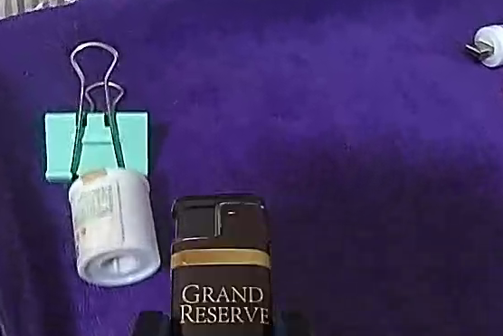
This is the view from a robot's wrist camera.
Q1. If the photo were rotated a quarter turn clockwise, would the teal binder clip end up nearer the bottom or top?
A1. top

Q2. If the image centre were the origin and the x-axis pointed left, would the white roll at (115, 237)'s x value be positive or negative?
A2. positive

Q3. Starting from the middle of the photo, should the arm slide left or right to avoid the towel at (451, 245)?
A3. left

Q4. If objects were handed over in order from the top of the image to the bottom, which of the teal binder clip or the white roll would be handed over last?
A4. the white roll

